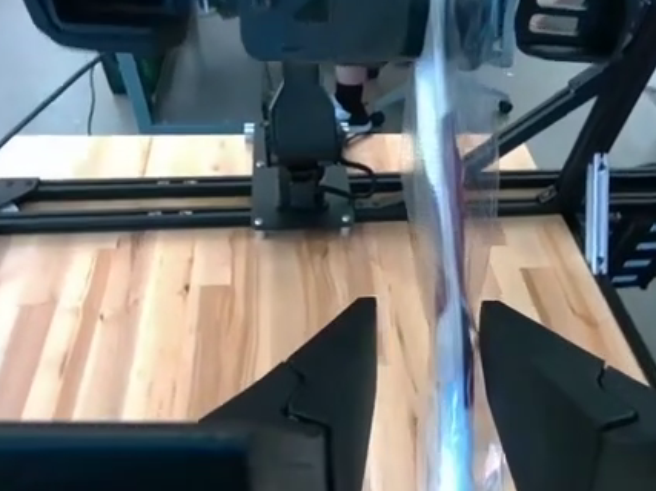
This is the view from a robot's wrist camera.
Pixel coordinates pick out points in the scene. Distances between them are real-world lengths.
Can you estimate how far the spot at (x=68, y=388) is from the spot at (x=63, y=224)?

Approx. 21.3 centimetres.

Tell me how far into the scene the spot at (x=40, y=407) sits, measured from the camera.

Approx. 49.1 centimetres.

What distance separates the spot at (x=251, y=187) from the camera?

Approx. 66.4 centimetres.

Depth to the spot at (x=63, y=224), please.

Approx. 62.5 centimetres.

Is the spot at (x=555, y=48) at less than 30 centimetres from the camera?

Yes.

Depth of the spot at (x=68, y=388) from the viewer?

Approx. 50.2 centimetres.

